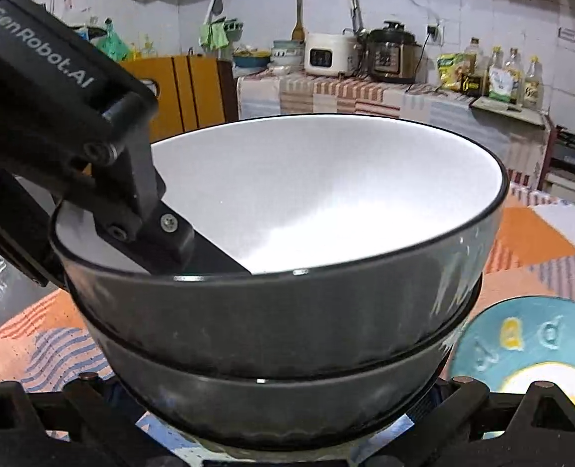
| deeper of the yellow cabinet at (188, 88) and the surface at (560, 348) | yellow cabinet at (188, 88) |
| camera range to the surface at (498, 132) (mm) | 1095 |
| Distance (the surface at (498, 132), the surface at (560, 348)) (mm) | 1117 |
